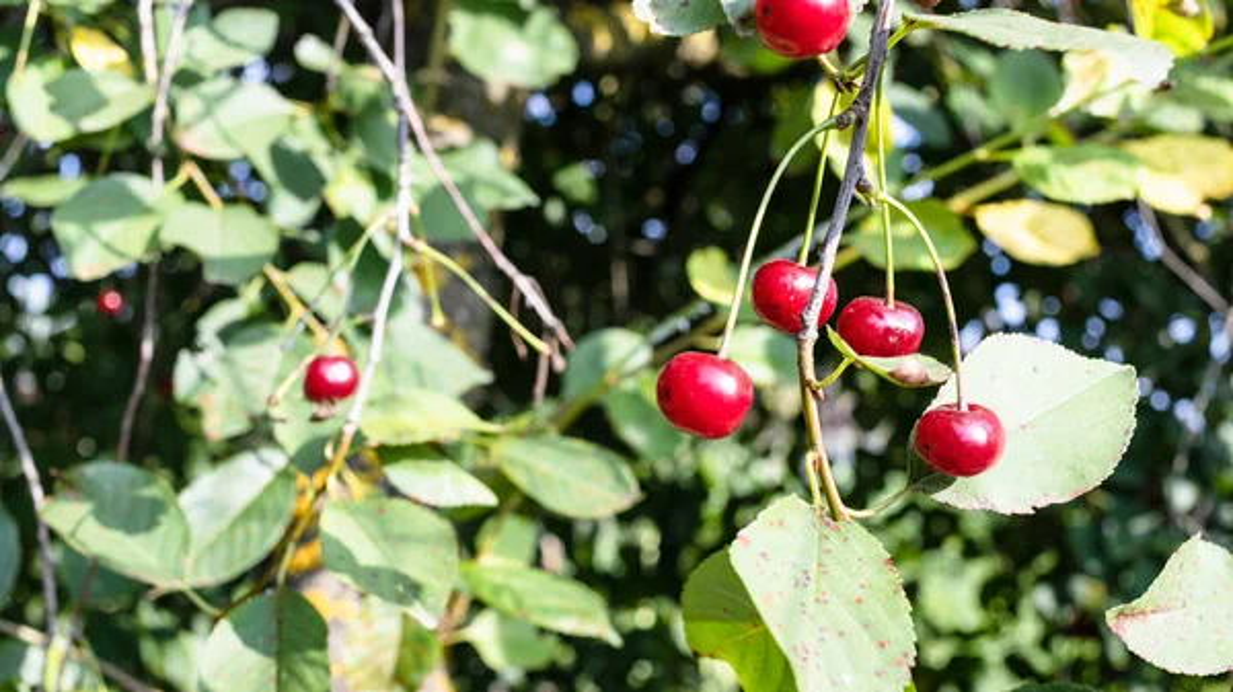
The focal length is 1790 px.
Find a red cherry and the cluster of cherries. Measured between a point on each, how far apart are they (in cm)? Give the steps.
Red cherry: at (703, 395), depth ≈ 34.1 cm
Cluster of cherries: at (862, 329), depth ≈ 35.3 cm
Gap in the image plane ≈ 3.4 cm
Depth gap = 35.3 - 34.1 = 1.2 cm
Straight-line distance = √(gap in the image plane² + depth gap²) = √(3.4² + 1.2²) = 3.6 cm
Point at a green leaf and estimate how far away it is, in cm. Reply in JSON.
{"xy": [1055, 40], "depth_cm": 30.2}
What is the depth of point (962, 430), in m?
0.33
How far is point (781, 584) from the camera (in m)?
0.30
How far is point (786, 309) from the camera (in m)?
0.34
